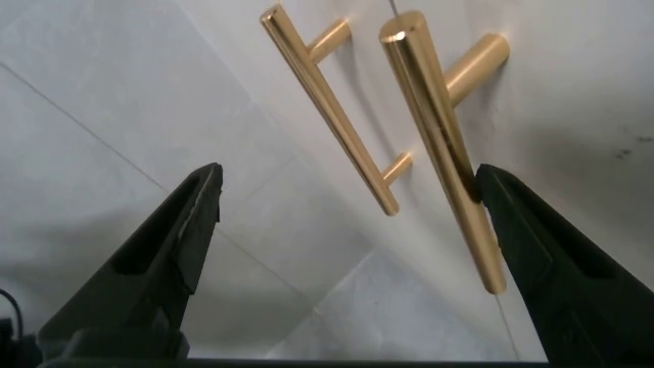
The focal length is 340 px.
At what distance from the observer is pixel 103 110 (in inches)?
17.39

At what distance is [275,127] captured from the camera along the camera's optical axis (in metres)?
0.566

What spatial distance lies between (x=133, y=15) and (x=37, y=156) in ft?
0.740

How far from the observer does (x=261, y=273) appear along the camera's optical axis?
2.274 feet

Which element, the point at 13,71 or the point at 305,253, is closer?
the point at 13,71

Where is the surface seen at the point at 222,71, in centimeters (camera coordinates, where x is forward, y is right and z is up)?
(48.6, -15.5, 16.5)

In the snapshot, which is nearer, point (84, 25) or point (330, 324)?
point (84, 25)

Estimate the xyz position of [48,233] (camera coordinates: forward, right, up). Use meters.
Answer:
(0.494, -0.420, -0.075)

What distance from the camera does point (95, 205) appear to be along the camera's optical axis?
497mm

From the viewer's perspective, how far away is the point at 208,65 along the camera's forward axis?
1.558 ft

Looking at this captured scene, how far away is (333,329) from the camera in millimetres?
802

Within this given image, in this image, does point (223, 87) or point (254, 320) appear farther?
point (254, 320)

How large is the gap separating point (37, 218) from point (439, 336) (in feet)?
2.368

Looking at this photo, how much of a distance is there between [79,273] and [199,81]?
0.376 meters

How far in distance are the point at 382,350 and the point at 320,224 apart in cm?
30.6

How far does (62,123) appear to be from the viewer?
427mm

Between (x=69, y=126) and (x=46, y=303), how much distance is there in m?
0.315

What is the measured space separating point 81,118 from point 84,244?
21.4 centimetres

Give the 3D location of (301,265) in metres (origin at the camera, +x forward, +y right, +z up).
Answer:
(0.731, -0.057, -0.179)

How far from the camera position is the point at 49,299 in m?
0.537

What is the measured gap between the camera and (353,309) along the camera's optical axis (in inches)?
32.16
